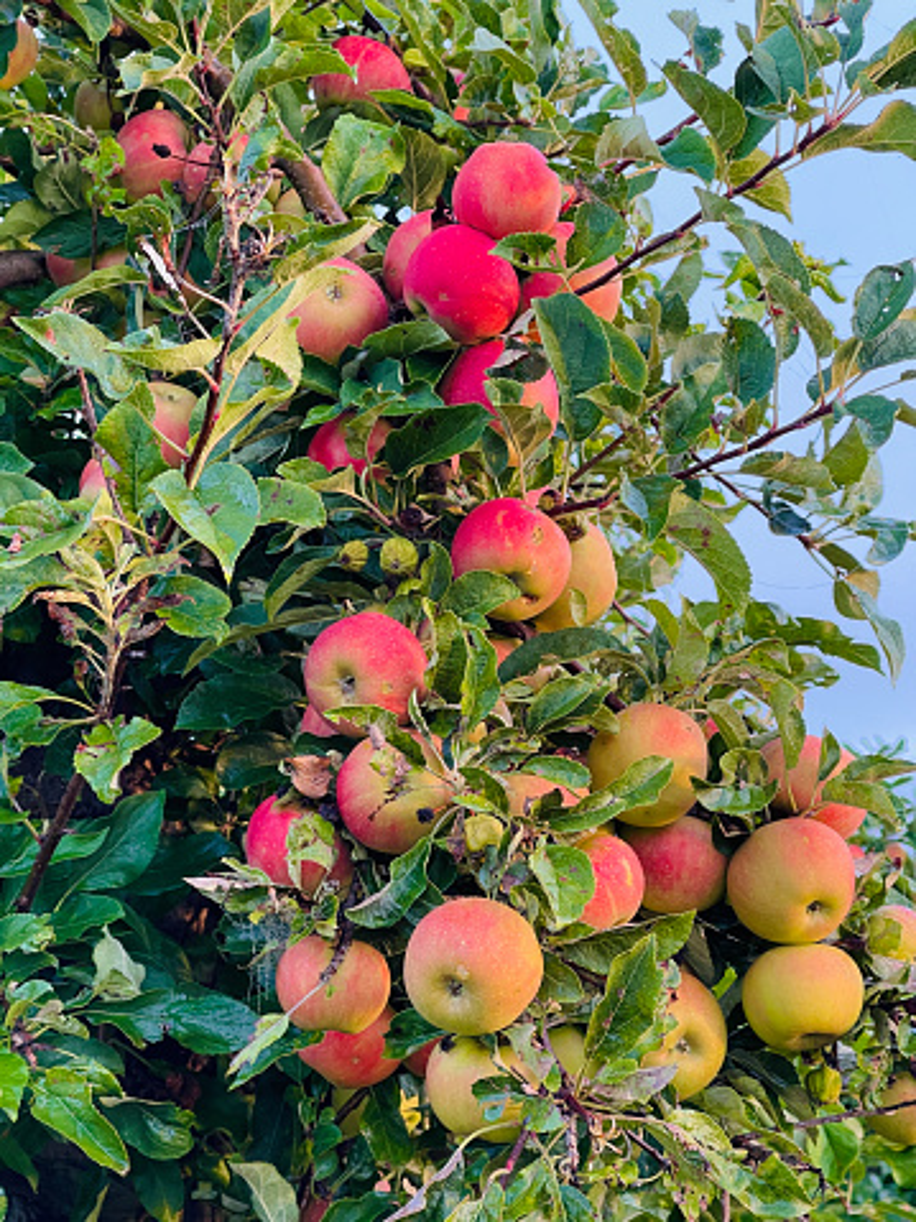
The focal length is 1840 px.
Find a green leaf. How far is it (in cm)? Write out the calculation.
Pixel: (213, 508)
Edges: (164, 473), (248, 539)
Span in the image = sqrt((248 - 164)**2 + (539 - 473)**2) = 107 px
Physical span ~ 5.3 cm
Distance from the camera = focal length * physical span / span in the image = 1840 * 5.3 / 107 = 91.1 cm
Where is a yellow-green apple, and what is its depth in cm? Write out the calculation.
Pixel: (473, 965)
Edges: (414, 1008), (529, 924)
Span in the image = sqrt((529 - 414)**2 + (1008 - 924)**2) = 142 px
Physical span ~ 7.6 cm
Distance from the camera = focal length * physical span / span in the image = 1840 * 7.6 / 142 = 98.5 cm
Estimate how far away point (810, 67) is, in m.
1.104
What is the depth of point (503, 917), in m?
0.994
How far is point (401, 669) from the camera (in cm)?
108.2
